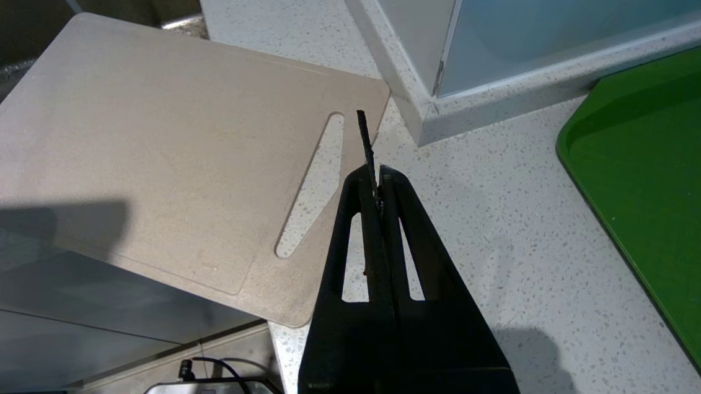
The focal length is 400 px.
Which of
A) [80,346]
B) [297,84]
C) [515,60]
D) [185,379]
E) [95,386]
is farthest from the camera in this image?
[95,386]

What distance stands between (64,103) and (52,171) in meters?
0.078

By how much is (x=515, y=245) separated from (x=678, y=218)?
0.138 meters

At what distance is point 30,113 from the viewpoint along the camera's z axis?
382 millimetres

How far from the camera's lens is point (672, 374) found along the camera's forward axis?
0.295m

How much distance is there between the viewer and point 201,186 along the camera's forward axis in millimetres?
349

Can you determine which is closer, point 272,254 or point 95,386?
point 272,254

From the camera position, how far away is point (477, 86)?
34.0 centimetres

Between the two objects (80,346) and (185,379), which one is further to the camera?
(185,379)

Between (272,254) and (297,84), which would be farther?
(297,84)

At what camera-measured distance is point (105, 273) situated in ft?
1.616

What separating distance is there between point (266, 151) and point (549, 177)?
0.257m

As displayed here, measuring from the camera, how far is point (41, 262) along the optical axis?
41.0cm

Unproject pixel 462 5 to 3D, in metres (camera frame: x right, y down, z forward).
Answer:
(0.069, -0.119, 0.246)

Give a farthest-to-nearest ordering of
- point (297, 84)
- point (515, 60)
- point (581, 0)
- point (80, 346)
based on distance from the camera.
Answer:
point (80, 346) > point (297, 84) > point (515, 60) > point (581, 0)

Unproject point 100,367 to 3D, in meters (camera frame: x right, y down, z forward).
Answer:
(-0.610, 0.416, 0.947)

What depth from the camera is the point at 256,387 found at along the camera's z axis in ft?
2.981

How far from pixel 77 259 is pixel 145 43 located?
248mm

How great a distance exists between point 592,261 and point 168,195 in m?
0.362

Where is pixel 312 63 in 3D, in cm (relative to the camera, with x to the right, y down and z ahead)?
(-4.0, -13.7, 40.4)

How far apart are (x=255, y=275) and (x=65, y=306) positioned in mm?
410

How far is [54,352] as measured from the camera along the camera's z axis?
720mm

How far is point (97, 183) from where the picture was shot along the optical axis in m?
0.351
